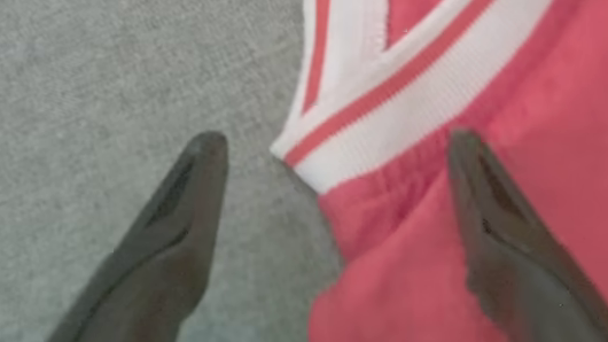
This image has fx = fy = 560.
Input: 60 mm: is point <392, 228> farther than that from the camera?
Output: Yes
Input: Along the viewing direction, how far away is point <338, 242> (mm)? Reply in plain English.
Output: Roughly 110 mm.
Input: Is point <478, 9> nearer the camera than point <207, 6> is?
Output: Yes
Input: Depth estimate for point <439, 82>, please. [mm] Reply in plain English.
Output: About 111 mm.
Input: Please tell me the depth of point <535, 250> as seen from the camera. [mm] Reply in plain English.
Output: It's roughly 77 mm from the lens.
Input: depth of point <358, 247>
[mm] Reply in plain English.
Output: Roughly 107 mm from the viewpoint.
